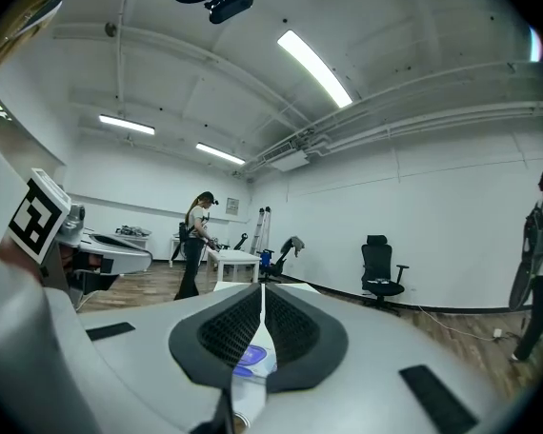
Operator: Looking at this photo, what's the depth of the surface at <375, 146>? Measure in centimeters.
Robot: 234.0
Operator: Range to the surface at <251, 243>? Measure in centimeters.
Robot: 470.5
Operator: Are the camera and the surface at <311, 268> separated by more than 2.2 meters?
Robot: Yes.
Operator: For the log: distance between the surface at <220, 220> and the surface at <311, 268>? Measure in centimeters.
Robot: 306.6
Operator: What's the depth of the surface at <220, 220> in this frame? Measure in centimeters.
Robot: 445.7
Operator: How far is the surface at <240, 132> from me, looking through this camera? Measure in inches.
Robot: 123.3
